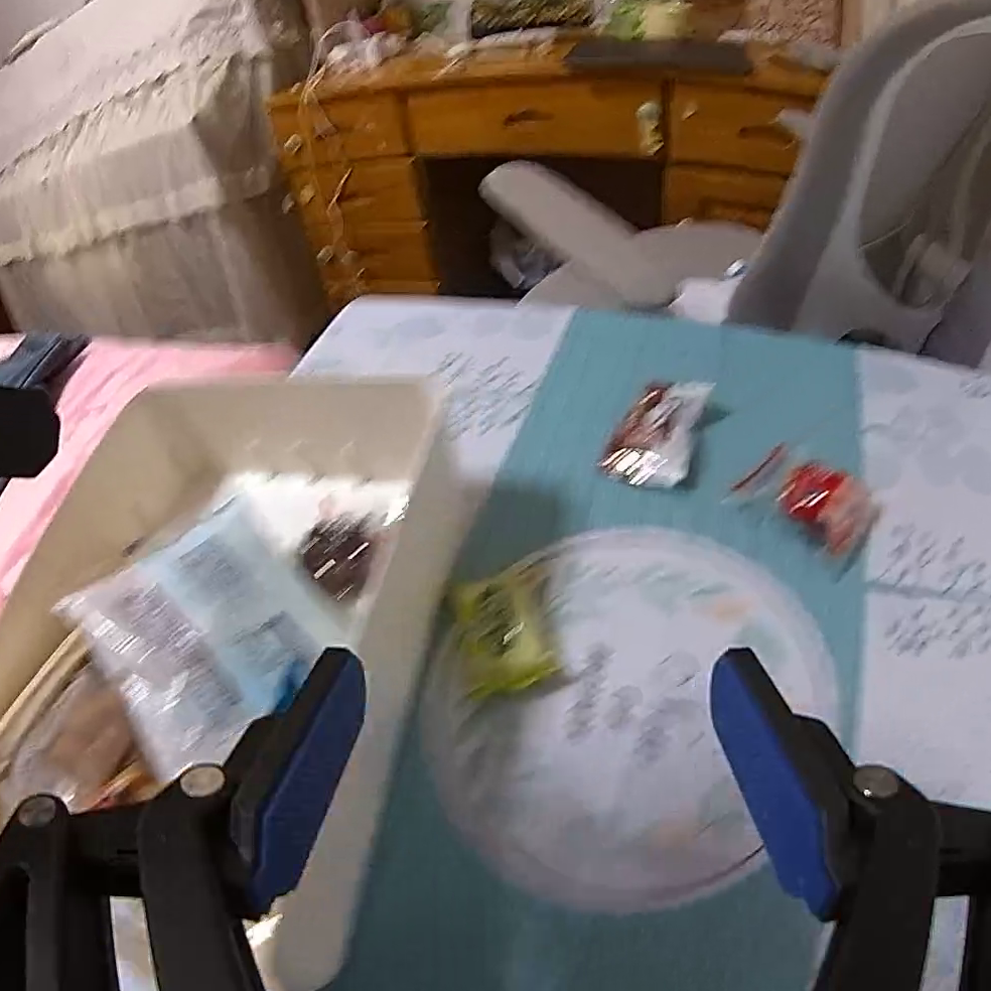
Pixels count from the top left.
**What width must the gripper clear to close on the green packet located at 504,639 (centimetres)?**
4.5

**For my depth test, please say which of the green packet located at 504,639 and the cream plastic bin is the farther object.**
cream plastic bin

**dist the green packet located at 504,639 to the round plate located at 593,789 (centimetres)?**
8.6

